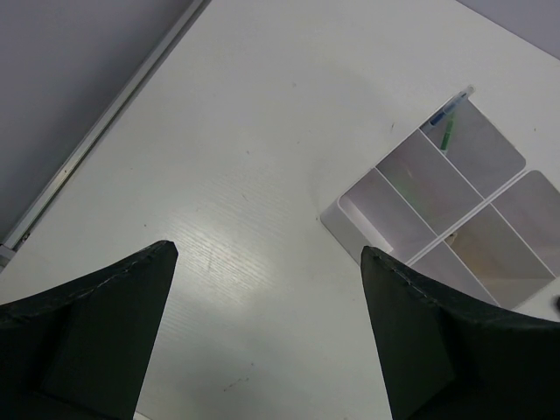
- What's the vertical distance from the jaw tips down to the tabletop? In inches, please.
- About 9.5 in
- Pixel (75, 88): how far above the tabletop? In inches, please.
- About 1.0 in
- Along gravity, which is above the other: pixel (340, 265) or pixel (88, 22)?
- Pixel (88, 22)
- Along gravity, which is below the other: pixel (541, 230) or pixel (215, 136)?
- Pixel (215, 136)
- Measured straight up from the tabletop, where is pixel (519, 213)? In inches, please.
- About 3.4 in
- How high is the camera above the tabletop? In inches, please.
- About 15.3 in
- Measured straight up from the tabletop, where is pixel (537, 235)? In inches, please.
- About 3.3 in
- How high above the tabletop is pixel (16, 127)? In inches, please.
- About 2.0 in
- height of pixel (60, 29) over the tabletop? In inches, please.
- About 3.4 in
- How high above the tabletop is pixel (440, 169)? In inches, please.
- About 3.9 in
